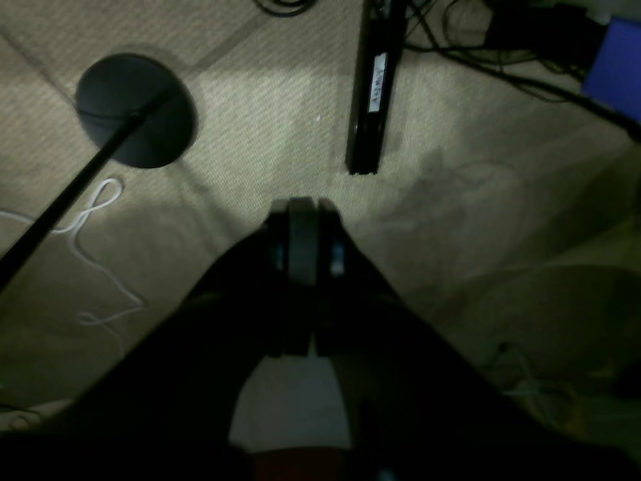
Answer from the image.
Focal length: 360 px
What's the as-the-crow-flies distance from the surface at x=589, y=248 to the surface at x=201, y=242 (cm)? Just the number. 43.3
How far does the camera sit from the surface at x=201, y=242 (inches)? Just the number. 14.9
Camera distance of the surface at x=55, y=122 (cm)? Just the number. 30.1
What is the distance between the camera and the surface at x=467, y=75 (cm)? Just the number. 30.8
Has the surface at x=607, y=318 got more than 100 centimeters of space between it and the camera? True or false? False.
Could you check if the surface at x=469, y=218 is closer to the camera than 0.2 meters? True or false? False.
